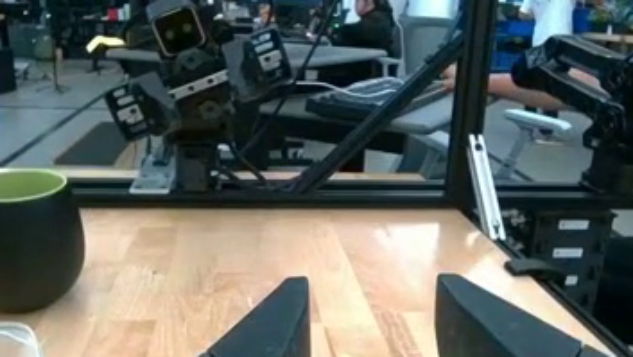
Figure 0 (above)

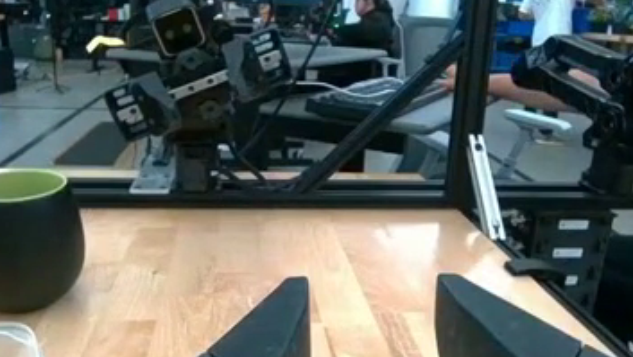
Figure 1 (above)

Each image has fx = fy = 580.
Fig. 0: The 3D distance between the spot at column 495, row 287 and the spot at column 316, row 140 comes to 584 millimeters.
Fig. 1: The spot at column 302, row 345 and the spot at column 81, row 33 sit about 5611 millimeters from each other.
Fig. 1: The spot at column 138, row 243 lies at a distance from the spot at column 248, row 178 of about 231 millimeters.
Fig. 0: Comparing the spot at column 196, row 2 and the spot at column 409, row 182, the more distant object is the spot at column 409, row 182.
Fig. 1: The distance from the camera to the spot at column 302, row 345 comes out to 86 millimeters.
